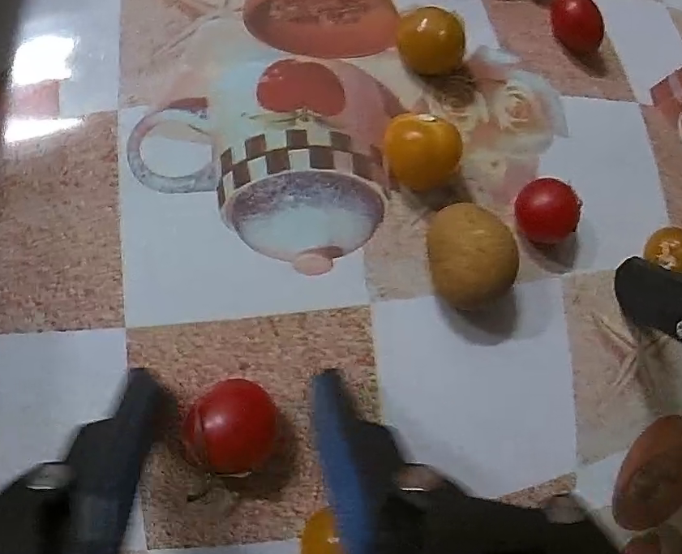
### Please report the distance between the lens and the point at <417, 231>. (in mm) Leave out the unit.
142

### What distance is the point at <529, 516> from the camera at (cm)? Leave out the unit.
7.5

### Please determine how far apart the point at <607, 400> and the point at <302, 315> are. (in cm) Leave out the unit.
10.8

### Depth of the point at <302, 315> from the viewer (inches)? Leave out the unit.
5.2

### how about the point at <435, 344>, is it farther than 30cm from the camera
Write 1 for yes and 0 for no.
0

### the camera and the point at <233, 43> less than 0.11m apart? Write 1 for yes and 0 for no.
0

